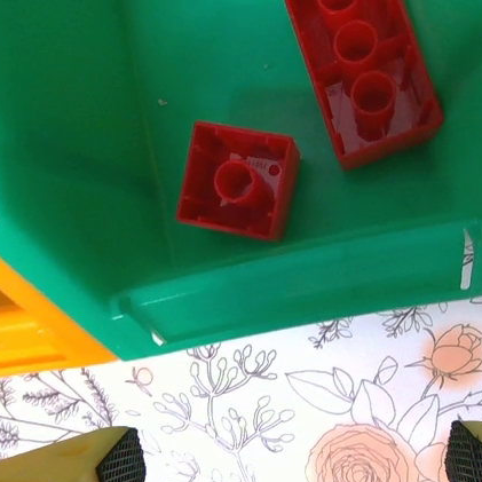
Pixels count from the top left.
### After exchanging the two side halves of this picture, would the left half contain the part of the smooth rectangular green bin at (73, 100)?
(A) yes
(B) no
B

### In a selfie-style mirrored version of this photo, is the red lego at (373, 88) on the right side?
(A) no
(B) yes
A

